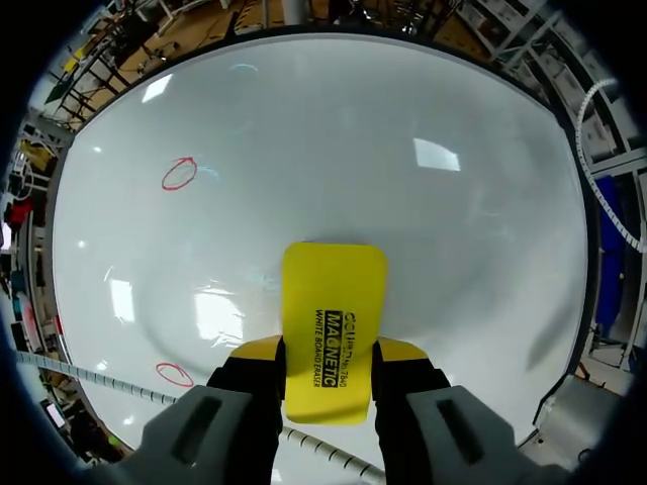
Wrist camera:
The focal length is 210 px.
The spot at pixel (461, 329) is 0.000 m above the work surface.
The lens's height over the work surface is 0.125 m.
